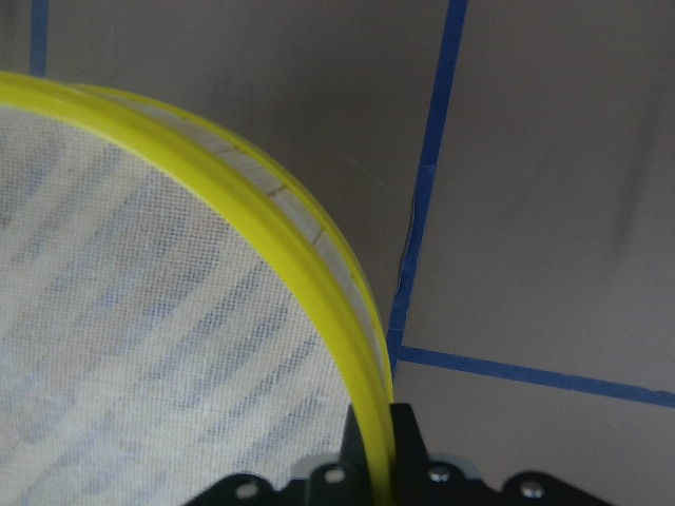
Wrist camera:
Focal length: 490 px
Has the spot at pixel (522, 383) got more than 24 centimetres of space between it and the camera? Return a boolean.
true
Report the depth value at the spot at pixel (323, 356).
14.5 centimetres
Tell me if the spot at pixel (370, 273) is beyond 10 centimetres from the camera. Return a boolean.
true
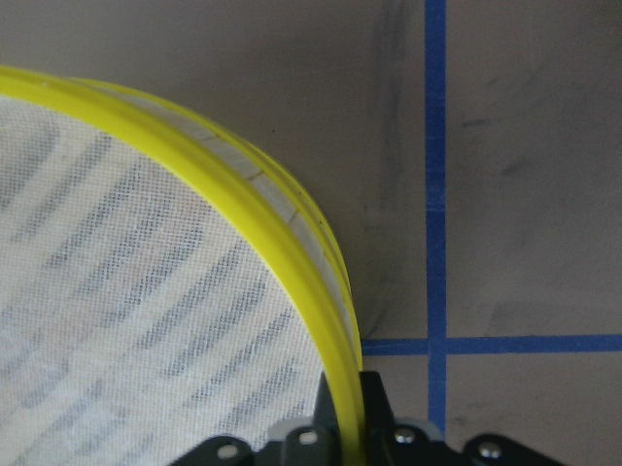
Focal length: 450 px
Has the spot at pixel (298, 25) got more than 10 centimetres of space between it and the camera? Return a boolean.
true
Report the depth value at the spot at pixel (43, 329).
15.8 centimetres
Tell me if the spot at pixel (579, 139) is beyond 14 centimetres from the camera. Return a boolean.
true
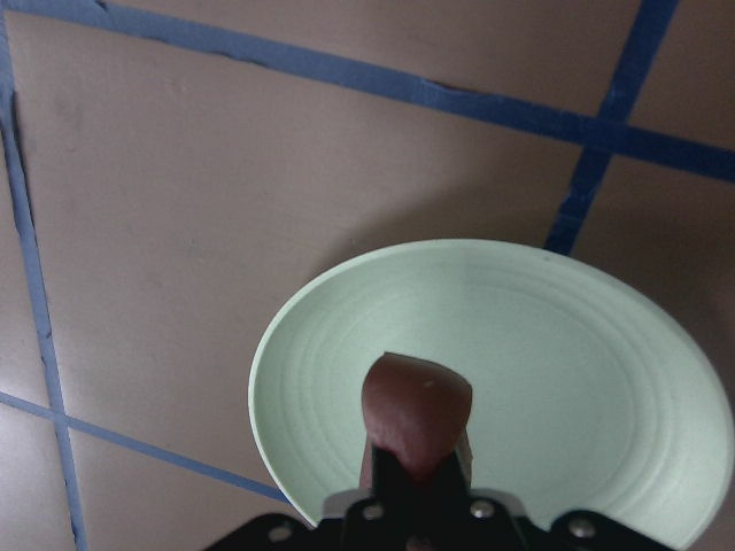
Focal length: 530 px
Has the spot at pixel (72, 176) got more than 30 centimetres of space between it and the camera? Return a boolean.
false
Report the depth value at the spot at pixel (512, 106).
18.0 centimetres
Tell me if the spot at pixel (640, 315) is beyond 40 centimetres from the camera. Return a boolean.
false
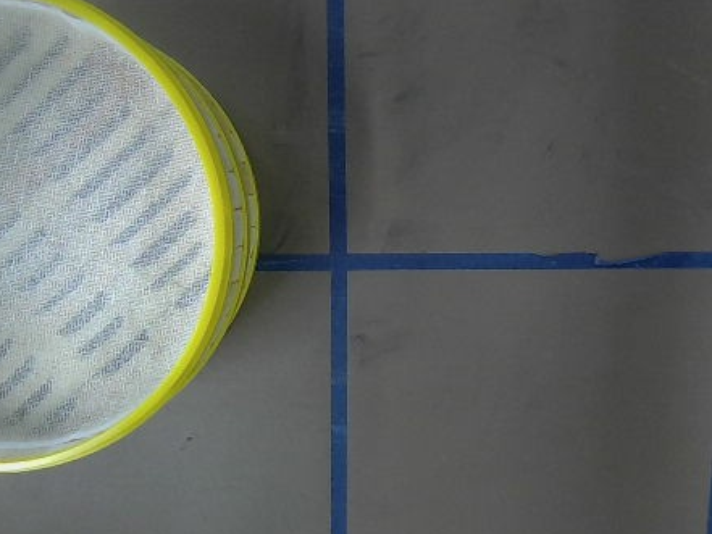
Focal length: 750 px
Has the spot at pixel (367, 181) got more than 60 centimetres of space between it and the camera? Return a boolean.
false
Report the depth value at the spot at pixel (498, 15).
42.9 centimetres
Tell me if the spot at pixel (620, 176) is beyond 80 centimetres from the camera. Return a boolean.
false
